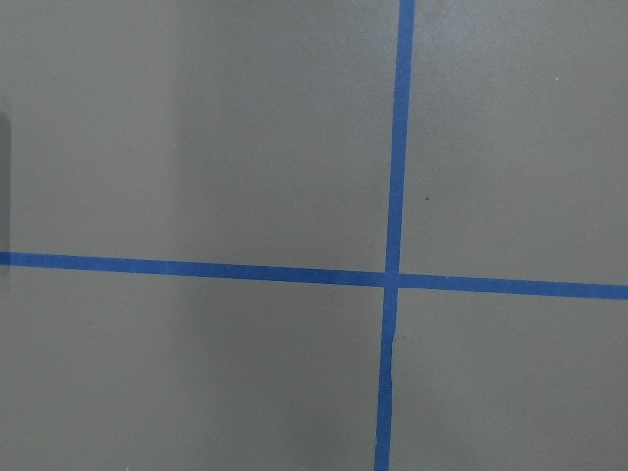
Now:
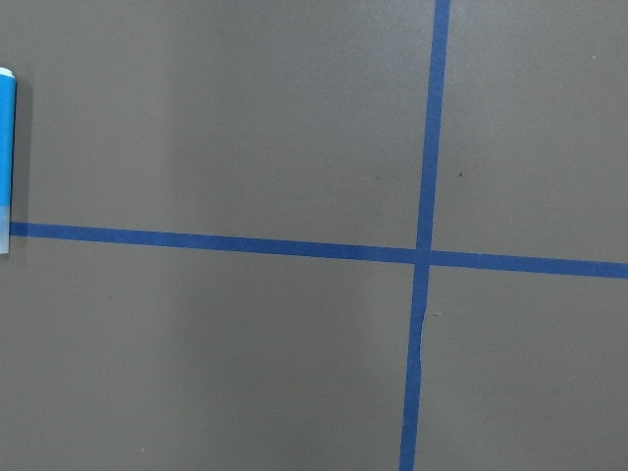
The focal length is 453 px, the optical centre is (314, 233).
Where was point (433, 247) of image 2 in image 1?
[401, 270]
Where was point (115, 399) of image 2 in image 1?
[99, 421]
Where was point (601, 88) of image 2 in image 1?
[564, 110]
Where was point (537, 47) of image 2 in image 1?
[500, 71]
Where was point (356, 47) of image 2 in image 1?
[322, 75]
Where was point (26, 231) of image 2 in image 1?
[9, 260]
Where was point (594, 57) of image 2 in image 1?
[557, 79]
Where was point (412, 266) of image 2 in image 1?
[381, 289]
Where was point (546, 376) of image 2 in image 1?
[513, 394]
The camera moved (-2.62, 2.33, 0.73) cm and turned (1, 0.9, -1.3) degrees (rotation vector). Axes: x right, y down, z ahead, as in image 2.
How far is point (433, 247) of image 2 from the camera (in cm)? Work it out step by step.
In image 1: (401, 270)
Lens distortion: small
Without the rotation = (401, 270) rotated by (-1, -0.9, 1.3) degrees = (393, 280)
Shift in x = 393 - 433 = -40 px
Pixels from centre = 393 - 314 = 79 px
Depth = (focal length · move right - pixels from centre · move ahead) / shift = (453 · (-2.62) - 79 · 0.73) / (-40) = (-1186.86 - 57.67) / (-40) = -1244.53 / (-40) = 31.1 cm
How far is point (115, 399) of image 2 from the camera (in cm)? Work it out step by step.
In image 1: (99, 421)
Lens distortion: small
Without the rotation = (99, 421) rotated by (-1, -0.9, 1.3) degrees = (84, 427)
Shift in x = 84 - 115 = -31 px
Pixels from centre = 84 - 314 = -230 px
Depth = (focal length · move right - pixels from centre · move ahead) / shift = (453 · (-2.62) - (-230) · 0.73) / (-31) = (-1186.86 - (-167.9)) / (-31) = -1018.96 / (-31) = 32.9 cm
